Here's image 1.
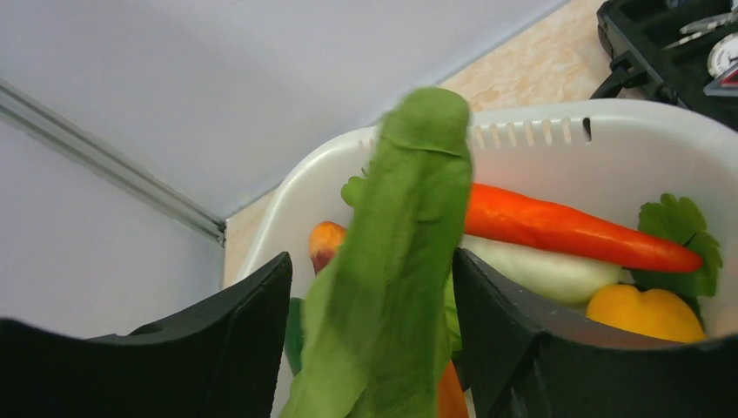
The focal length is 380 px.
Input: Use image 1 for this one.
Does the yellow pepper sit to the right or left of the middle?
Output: right
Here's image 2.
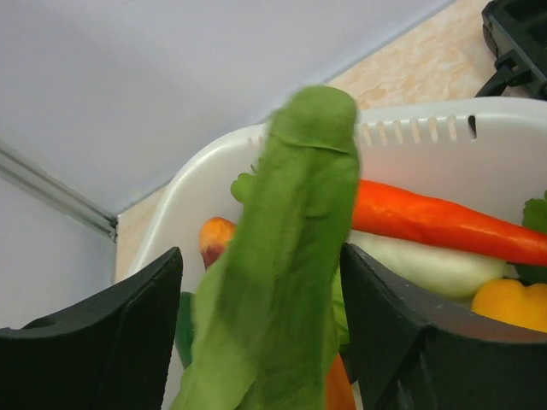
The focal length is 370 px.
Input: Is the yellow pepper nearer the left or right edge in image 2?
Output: right
